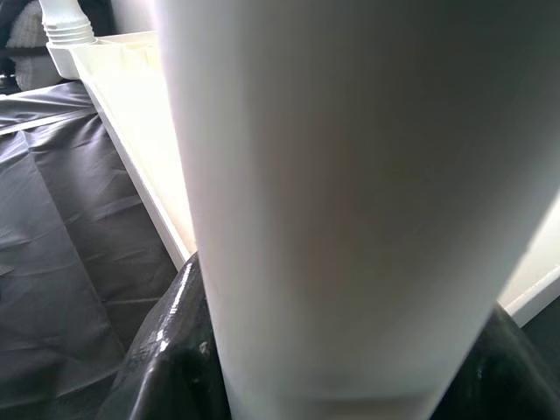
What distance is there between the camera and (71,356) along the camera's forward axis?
0.140m

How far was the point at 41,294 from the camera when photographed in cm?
16.2

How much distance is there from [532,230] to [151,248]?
0.164 m

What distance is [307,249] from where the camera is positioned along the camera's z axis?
0.164ft

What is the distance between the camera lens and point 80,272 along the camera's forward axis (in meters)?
0.171

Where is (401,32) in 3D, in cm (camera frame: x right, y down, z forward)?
(1.3, -1.9, 3.7)

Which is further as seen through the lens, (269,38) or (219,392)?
(219,392)

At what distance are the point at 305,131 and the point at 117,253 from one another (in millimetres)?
166

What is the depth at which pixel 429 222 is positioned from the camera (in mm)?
46

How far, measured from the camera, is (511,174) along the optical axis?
46 mm

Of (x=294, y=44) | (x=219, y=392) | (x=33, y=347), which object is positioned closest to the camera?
(x=294, y=44)

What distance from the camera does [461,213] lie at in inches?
1.84

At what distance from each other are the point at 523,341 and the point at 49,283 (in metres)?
0.185

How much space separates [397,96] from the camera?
0.039 meters

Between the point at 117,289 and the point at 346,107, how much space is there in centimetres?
15.7

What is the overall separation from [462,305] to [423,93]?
1.41 inches

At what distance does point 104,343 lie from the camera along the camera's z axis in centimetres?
14.4

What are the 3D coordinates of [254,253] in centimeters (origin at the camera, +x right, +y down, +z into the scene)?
(-0.4, 0.7, 5.3)

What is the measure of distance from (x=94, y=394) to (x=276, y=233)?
123 mm

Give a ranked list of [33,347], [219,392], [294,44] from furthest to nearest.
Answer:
[33,347] → [219,392] → [294,44]

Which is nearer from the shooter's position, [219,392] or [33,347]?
[219,392]

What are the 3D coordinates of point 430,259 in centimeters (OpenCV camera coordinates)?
(2.1, 0.7, 4.9)

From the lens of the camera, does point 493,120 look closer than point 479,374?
Yes
